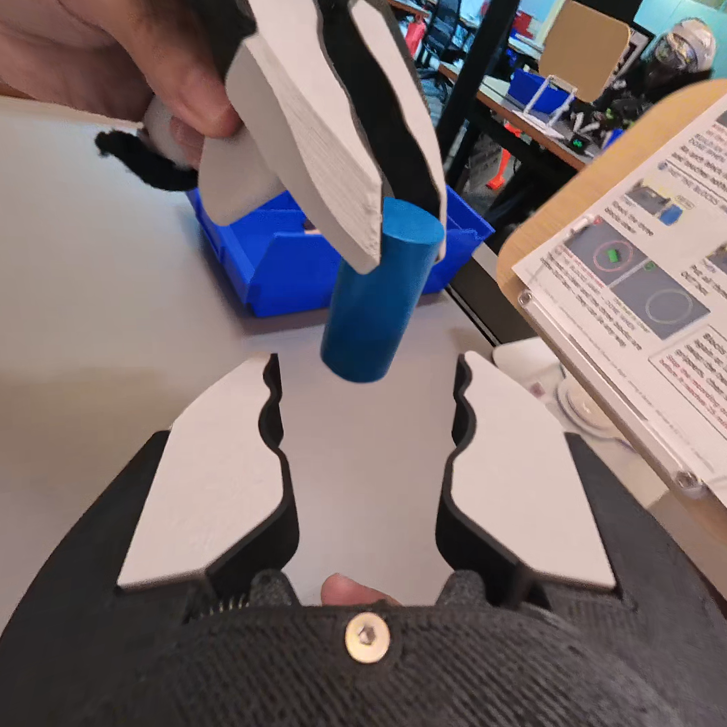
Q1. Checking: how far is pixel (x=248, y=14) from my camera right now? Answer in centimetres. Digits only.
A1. 8.4

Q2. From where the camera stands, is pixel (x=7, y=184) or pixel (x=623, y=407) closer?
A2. pixel (x=623, y=407)

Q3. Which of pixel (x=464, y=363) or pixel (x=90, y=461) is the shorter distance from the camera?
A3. pixel (x=464, y=363)

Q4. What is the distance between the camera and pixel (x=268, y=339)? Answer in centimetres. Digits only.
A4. 36.5

